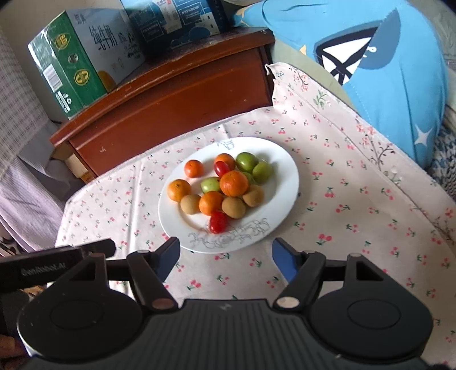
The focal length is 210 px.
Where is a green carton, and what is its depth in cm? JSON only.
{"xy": [86, 50], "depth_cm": 24.1}
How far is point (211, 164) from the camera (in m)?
0.341
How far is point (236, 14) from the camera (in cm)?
39.9
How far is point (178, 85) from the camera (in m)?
0.345
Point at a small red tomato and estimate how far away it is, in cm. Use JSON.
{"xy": [219, 220], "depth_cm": 24.9}
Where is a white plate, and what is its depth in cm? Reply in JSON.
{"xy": [260, 220], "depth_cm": 24.3}
